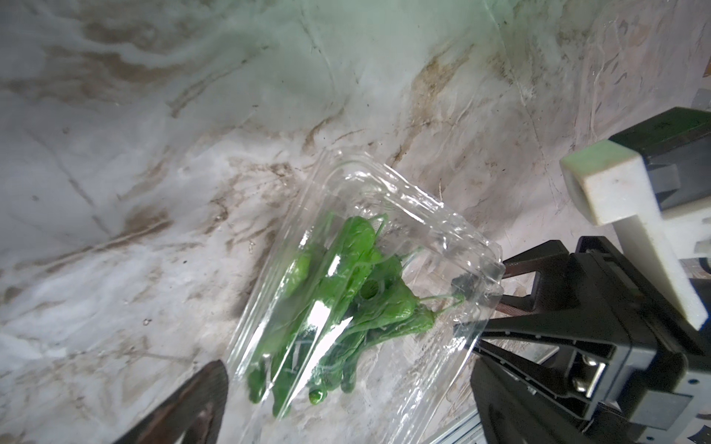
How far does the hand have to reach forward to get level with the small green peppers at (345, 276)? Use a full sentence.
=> The axial distance from the jaws to the small green peppers at (345, 276) is 4.4 centimeters.
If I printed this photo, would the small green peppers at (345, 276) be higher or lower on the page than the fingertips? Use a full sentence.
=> In the photo, the small green peppers at (345, 276) appears higher than the fingertips.
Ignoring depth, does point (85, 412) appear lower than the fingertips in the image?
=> Yes.
